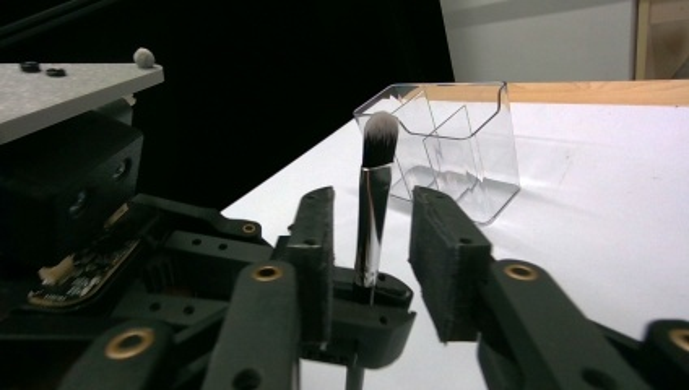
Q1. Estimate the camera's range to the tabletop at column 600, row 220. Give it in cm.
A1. 25.7 cm

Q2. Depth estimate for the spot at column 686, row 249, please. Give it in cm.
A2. 21.6 cm

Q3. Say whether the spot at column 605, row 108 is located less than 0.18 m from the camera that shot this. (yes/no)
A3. no

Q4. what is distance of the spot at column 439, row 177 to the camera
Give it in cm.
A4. 30.1 cm

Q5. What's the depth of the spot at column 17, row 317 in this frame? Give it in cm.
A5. 9.2 cm

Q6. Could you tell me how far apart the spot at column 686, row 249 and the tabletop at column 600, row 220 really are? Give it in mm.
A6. 49 mm

